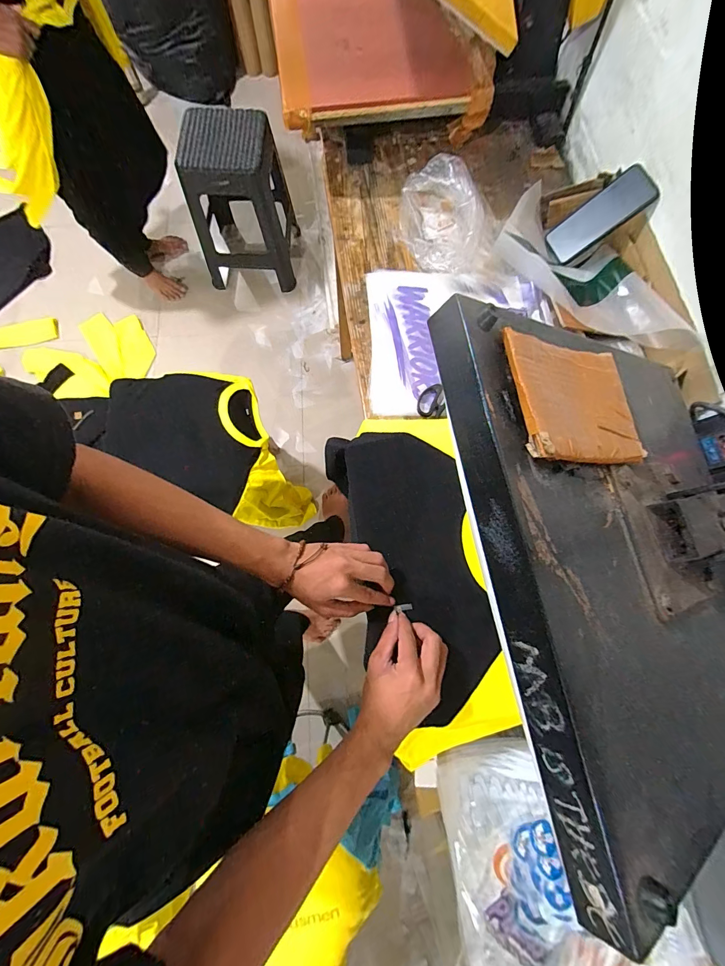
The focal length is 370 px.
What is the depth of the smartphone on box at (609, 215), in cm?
67.3
